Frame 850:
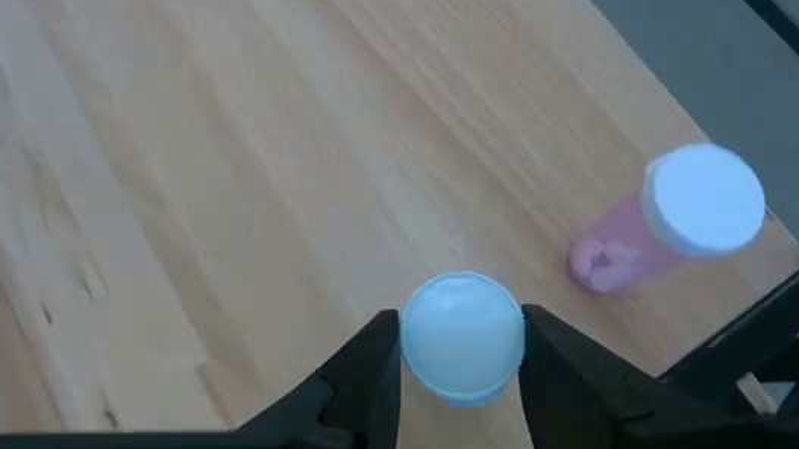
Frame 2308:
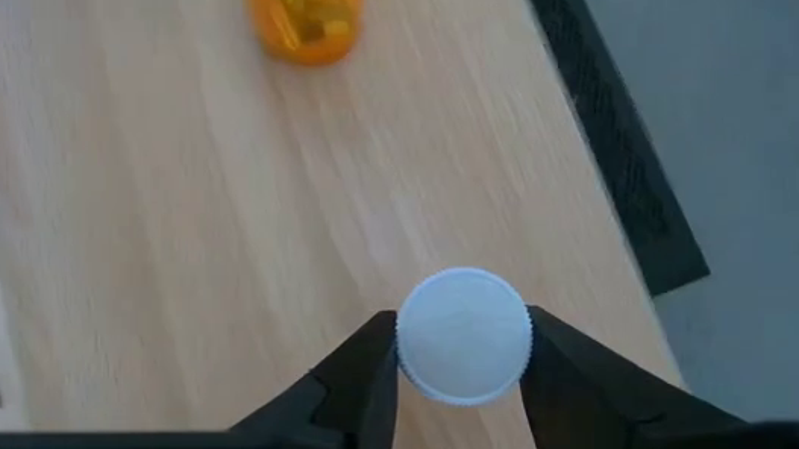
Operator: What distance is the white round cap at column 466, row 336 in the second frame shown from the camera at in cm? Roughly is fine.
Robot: 9 centimeters
